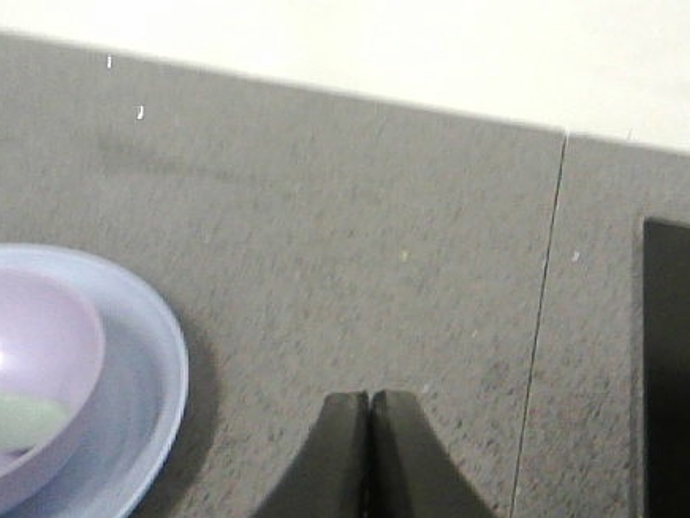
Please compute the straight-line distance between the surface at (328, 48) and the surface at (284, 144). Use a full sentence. The vector from the surface at (328, 48) to the surface at (284, 144) has a length of 103 mm.
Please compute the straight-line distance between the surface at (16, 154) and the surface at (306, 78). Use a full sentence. The vector from the surface at (16, 154) to the surface at (306, 78) has a length of 239 mm.
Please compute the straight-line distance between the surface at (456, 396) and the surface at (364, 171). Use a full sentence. The vector from the surface at (456, 396) to the surface at (364, 171) has a length of 224 mm.
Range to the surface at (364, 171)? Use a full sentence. Seen from the camera, the surface at (364, 171) lies at a depth of 579 mm.
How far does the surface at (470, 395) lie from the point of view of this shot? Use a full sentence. From the lens, the surface at (470, 395) is about 408 mm away.
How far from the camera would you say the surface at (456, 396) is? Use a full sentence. The distance from the camera to the surface at (456, 396) is 407 mm.
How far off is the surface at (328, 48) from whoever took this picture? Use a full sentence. From where the picture was taken, the surface at (328, 48) is about 653 mm away.
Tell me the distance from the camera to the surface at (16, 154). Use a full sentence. The surface at (16, 154) sits 602 mm from the camera.
